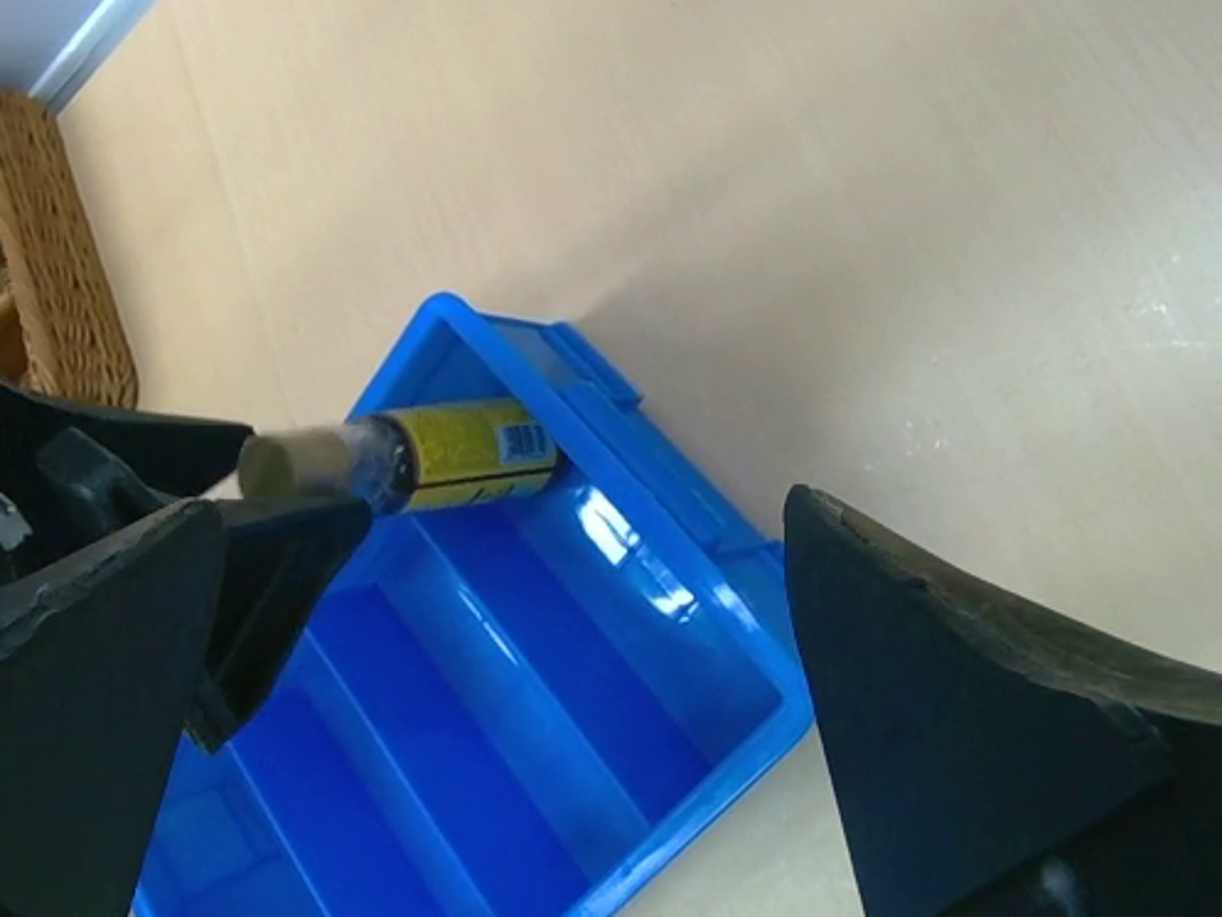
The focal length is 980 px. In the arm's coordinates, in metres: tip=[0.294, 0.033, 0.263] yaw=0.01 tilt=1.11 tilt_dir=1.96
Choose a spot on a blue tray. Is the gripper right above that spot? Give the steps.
Blue tray: pixel (384, 829)
Where the gripper would land: (923, 506)
Gap right in the image ≈ -0.255 m
Gap up in the image ≈ -0.154 m
Image right, in the arm's axes = (cos(yaw), sin(yaw)) = (cos(0.01), sin(0.01)) = (1.000, 0.010)
Image up, in the arm's axes = (-sin(yaw), cos(yaw)) = (-0.010, 1.000)
Move = gap right × image right + gap up × image up = -0.255 × (1.000, 0.010) + (-0.154) × (-0.010, 1.000) = (-0.253, -0.157) m
Target = tip + move = (0.294, 0.033) + (-0.253, -0.157) = (0.041, -0.124) m
Distance to move = √((-0.253)² + (-0.157)²) = 0.298 m
Lined up (within 0.02 m)? 0.298 ≥ 0.02, so no
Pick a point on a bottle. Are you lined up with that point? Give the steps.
Bottle: pixel (461, 453)
Where the gripper would land: (923, 506)
Gap right in the image ≈ -0.132 m
Gap up in the image ≈ 0.019 m
Image right, in the arm's axes = (cos(yaw), sin(yaw)) = (cos(0.01), sin(0.01)) = (1.000, 0.010)
Image up, in the arm's axes = (-sin(yaw), cos(yaw)) = (-0.010, 1.000)
Move = gap right × image right + gap up × image up = -0.132 × (1.000, 0.010) + 0.019 × (-0.010, 1.000) = (-0.132, 0.018) m
Target = tip + move = (0.294, 0.033) + (-0.132, 0.018) = (0.162, 0.051) m
Distance to move = √((-0.132)² + 0.018²) = 0.133 m
Lined up (within 0.02 m)? 0.133 ≥ 0.02, so no
